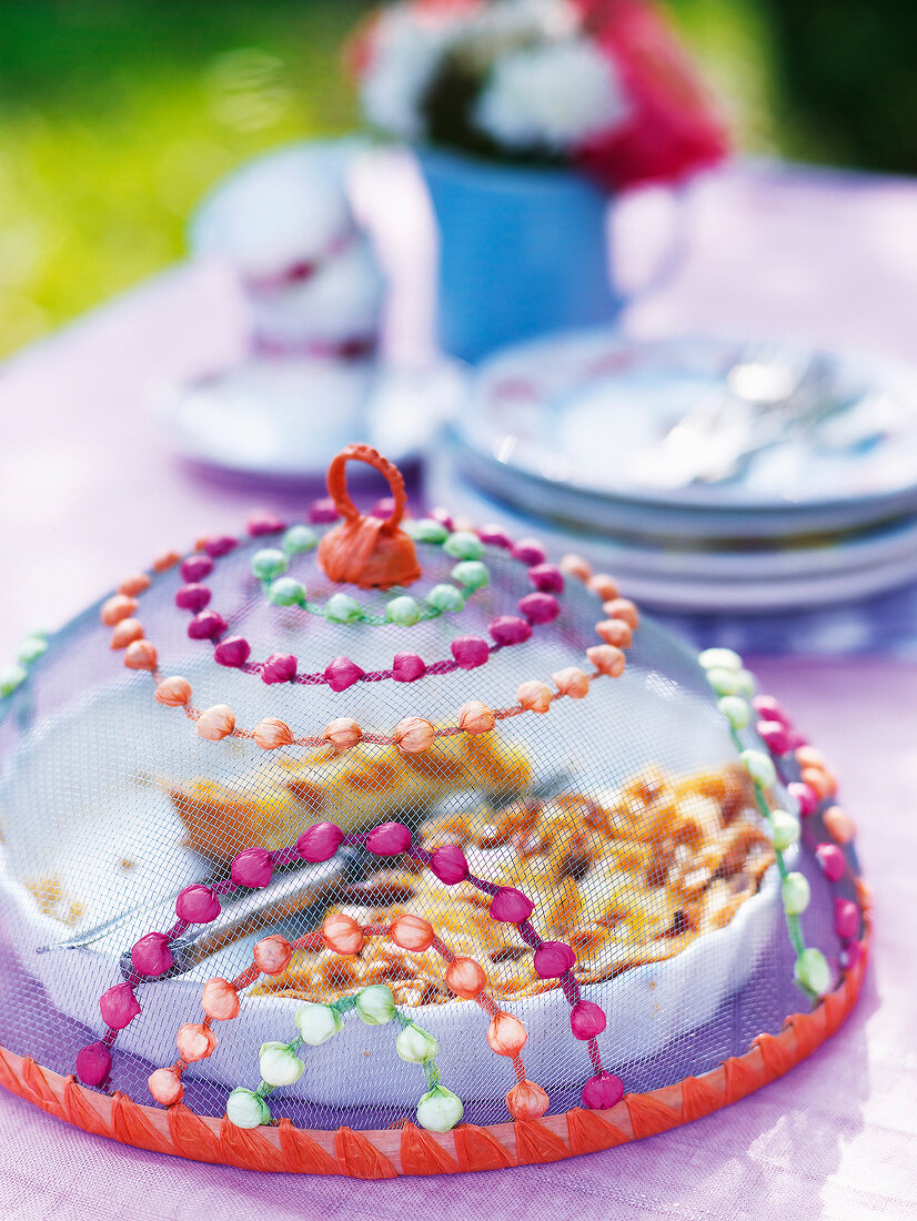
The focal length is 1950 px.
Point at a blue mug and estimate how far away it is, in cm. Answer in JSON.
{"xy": [521, 254], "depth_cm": 92.6}
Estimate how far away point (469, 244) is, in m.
0.933
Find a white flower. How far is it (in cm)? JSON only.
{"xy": [551, 97], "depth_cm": 87.9}
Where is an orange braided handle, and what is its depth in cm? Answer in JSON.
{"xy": [368, 535], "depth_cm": 62.0}
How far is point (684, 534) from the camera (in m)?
0.736
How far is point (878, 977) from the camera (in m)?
0.632
